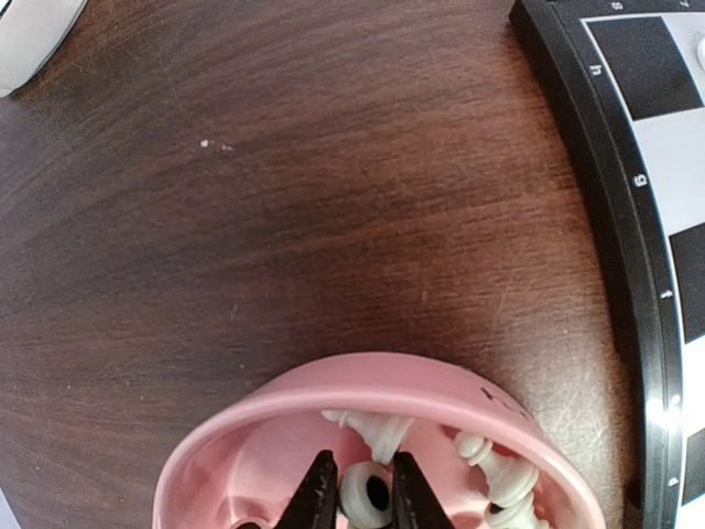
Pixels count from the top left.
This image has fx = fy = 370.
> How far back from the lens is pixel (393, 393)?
6.8cm
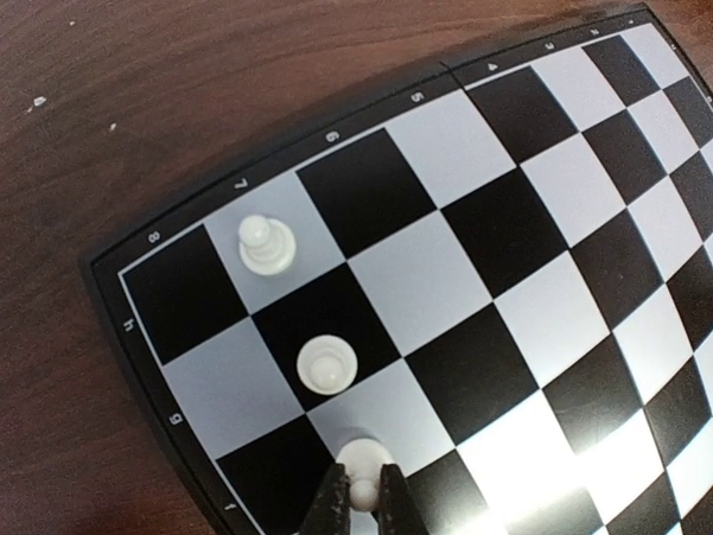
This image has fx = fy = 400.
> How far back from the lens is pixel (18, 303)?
12.3cm
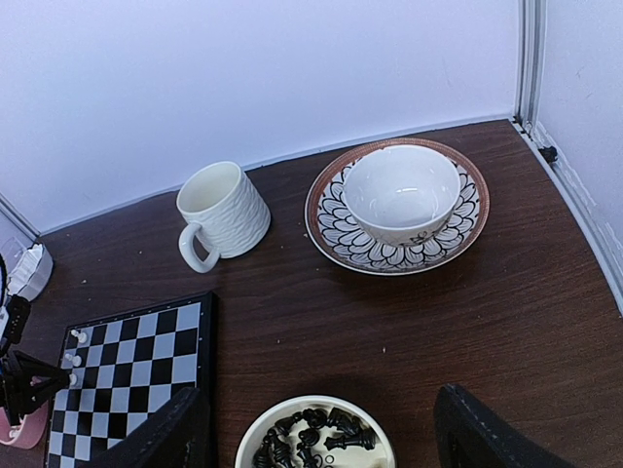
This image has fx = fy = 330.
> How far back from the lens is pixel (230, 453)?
25.3cm
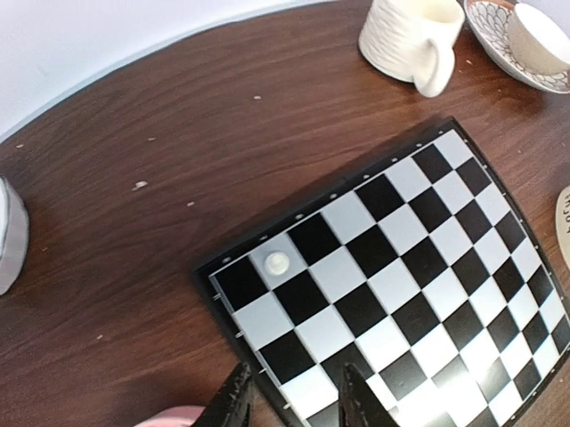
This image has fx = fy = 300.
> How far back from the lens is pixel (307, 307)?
20.8cm
